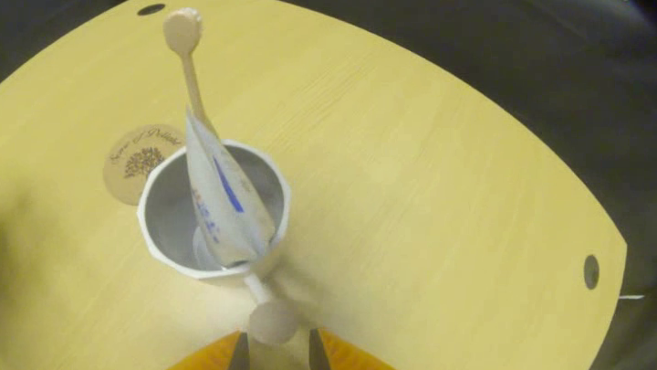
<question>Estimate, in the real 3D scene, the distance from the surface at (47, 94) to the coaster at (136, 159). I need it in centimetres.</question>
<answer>26.3 centimetres</answer>
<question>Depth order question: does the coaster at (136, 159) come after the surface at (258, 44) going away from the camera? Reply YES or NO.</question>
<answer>NO</answer>
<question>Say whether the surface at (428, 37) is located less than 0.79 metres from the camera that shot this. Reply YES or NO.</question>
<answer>YES</answer>
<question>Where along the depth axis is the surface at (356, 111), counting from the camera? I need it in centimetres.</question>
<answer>34.4 centimetres</answer>
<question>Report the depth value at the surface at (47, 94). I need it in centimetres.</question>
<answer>28.3 centimetres</answer>
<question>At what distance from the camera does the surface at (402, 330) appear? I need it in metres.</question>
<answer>0.225 metres</answer>
